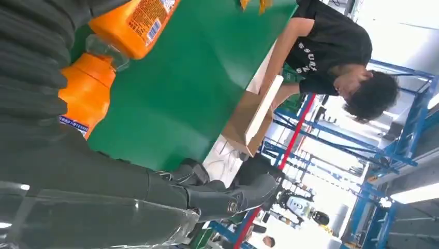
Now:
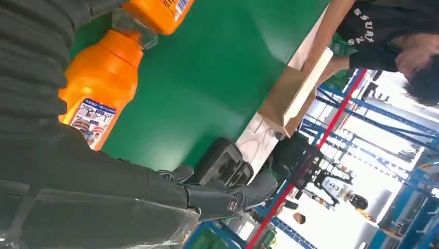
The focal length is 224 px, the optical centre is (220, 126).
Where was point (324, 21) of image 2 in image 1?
[274, 52]
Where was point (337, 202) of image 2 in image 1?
[302, 220]
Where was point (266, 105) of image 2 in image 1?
[229, 126]
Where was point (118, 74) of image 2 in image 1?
[92, 94]
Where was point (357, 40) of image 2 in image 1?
[304, 69]
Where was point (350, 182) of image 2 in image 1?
[311, 199]
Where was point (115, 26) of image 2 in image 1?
[89, 50]
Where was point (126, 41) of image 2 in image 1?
[100, 63]
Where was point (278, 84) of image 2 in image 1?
[239, 107]
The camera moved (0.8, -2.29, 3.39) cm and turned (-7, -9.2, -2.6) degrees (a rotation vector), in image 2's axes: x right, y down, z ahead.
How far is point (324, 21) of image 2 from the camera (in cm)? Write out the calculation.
In image 1: (274, 52)
Lens distortion: small
Corrected for the turn = (274, 52) rotated by (7, 9.2, 2.6) degrees = (322, 19)
Disparity in x = 322 - 324 = -2 px, too small to triangulate
Depth ≈ 86.0 cm
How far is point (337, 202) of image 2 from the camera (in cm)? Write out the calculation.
In image 1: (302, 220)
Lens distortion: small
Corrected for the turn = (302, 220) rotated by (7, 9.2, 2.6) degrees = (337, 199)
Disparity in y = 199 - 202 = -3 px, too small to triangulate
Depth ≈ 288.9 cm
